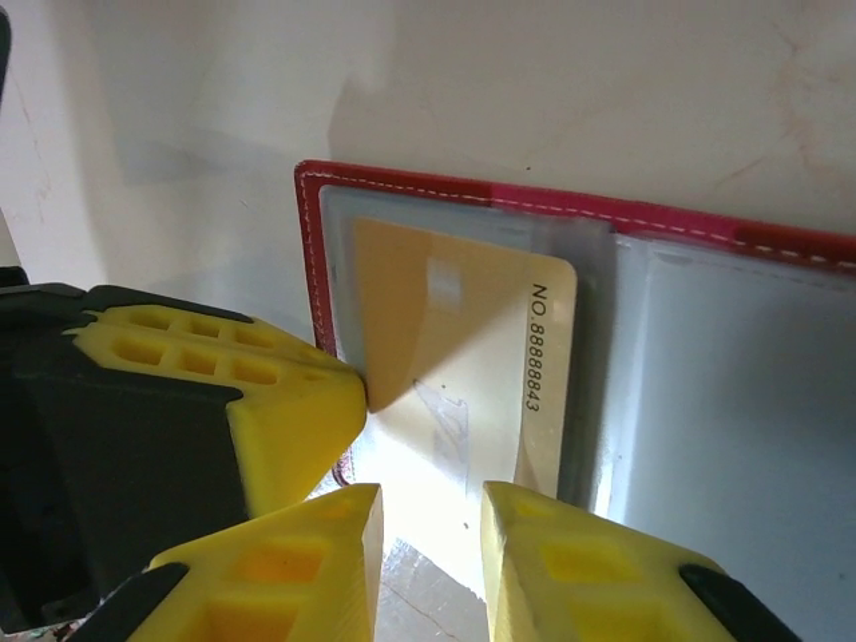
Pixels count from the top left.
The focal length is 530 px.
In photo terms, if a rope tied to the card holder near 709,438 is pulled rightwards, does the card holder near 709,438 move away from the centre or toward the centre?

away from the centre

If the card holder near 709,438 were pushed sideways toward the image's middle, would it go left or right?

left

